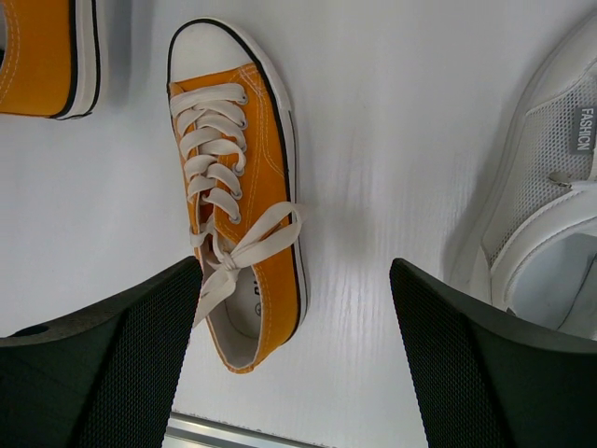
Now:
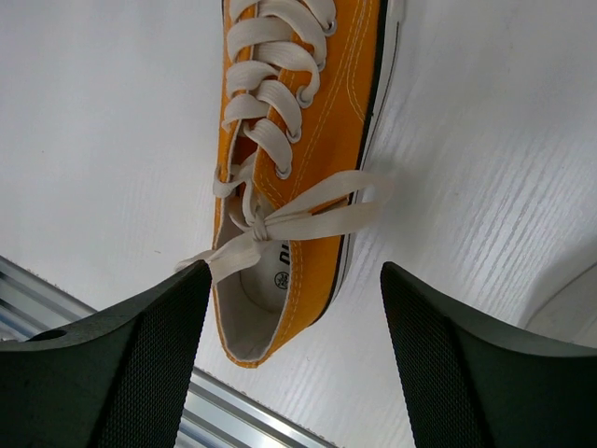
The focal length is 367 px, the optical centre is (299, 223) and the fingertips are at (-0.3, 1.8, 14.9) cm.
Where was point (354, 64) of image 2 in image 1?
[265, 142]
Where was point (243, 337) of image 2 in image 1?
[240, 356]
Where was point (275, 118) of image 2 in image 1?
[221, 185]
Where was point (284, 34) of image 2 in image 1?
[215, 135]
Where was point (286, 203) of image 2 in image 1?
[242, 238]
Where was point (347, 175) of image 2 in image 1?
[276, 207]
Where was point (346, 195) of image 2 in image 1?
[280, 221]
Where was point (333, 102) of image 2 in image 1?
[258, 168]
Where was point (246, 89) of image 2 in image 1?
[198, 172]
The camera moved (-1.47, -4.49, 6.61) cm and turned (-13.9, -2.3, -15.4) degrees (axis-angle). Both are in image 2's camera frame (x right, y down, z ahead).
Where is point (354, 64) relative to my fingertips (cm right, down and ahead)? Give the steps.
In image 1: (265, 142)
Lens distortion: small
With the camera's turn undone = (265, 142) rotated by (13.9, 2.3, 15.4) degrees = (315, 38)
Parallax in x = 315 - 354 = -39 px
Pixels from centre = 315 - 299 = 16 px
Depth = (focal length × move right - pixels from centre × move ahead) / parallax = (367 × (-1.47) - 16 × 6.61) / (-39) = (-539.49 - 105.76) / (-39) = -645.25 / (-39) = 16.5 cm
Right of the camera = (x - centre x) × depth / focal length = (354 - 299) × 16.5 / 367 = 2.5 cm
Down from the camera = (y - centre y) × depth / focal length = (64 - 223) × 16.5 / 367 = -7.1 cm
Offset = (right, down, depth) - fingertips = (2.5, -7.1, 16.5) - (-0.3, 1.8, 14.9) = (2.8, -8.9, 1.6) cm
Would the fingertips close on that exact spot? no
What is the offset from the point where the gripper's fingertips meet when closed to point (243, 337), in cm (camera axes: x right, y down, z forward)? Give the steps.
In image 1: (240, 356)
Lens distortion: small
With the camera's turn undone = (240, 356) rotated by (13.9, 2.3, 15.4) degrees = (238, 245)
Parallax in y = 245 - 337 = -92 px
Pixels from centre = 245 - 223 = 22 px
Depth = (focal length × move down - pixels from centre × move ahead) / parallax = (367 × (-4.49) - 22 × 6.61) / (-92) = (-1647.83 - 145.42) / (-92) = -1793.25 / (-92) = 19.5 cm
Right of the camera = (x - centre x) × depth / focal length = (243 - 299) × 19.5 / 367 = -3.0 cm
Down from the camera = (y - centre y) × depth / focal length = (337 - 223) × 19.5 / 367 = 6.1 cm
Offset = (right, down, depth) - fingertips = (-3.0, 6.1, 19.5) - (-0.3, 1.8, 14.9) = (-2.7, 4.3, 4.6) cm
Would the fingertips close on that exact spot? no
